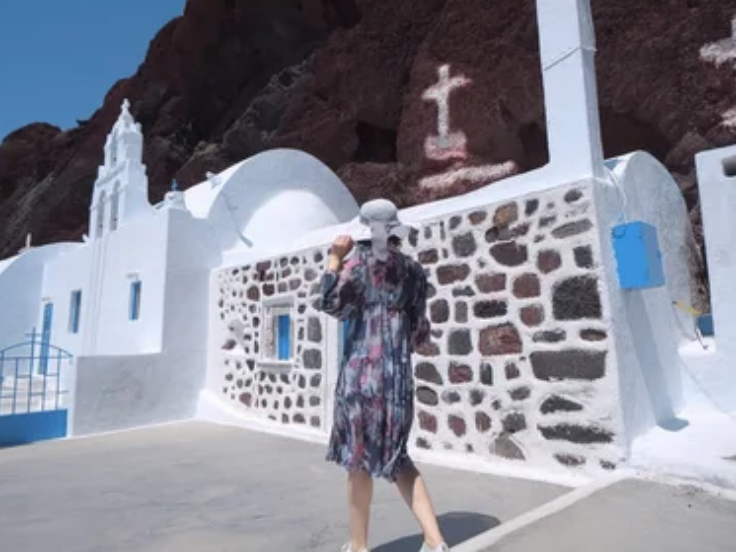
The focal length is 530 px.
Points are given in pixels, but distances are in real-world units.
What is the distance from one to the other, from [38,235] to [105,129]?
5.95m

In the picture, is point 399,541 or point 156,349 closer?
point 399,541

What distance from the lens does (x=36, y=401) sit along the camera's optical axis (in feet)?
31.2

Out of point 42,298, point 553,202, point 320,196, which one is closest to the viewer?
point 553,202

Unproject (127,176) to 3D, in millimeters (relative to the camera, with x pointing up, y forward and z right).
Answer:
(2004, 10831, -4836)

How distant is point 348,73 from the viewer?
60.9ft

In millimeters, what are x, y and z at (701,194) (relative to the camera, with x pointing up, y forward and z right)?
(856, 5479, 3491)

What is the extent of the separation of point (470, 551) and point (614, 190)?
325cm

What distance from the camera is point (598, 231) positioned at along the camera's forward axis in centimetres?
396

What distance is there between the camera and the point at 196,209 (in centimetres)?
915

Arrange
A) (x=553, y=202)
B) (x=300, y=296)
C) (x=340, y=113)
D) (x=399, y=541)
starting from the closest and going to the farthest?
1. (x=399, y=541)
2. (x=553, y=202)
3. (x=300, y=296)
4. (x=340, y=113)

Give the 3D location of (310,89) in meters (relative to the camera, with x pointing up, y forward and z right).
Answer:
(6.88, 19.70, -2.10)

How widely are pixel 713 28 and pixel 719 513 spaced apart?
12.3 m

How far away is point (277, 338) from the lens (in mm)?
6952

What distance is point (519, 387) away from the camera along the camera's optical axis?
168 inches

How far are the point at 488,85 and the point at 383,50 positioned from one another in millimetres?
4846

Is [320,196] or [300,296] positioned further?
[320,196]

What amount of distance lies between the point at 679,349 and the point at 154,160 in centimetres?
2229

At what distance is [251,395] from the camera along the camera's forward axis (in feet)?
23.6

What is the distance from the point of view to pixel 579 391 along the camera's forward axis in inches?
155

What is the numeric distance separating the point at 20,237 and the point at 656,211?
28.8 m

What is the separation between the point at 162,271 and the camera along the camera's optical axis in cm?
809

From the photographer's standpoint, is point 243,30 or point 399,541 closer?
point 399,541
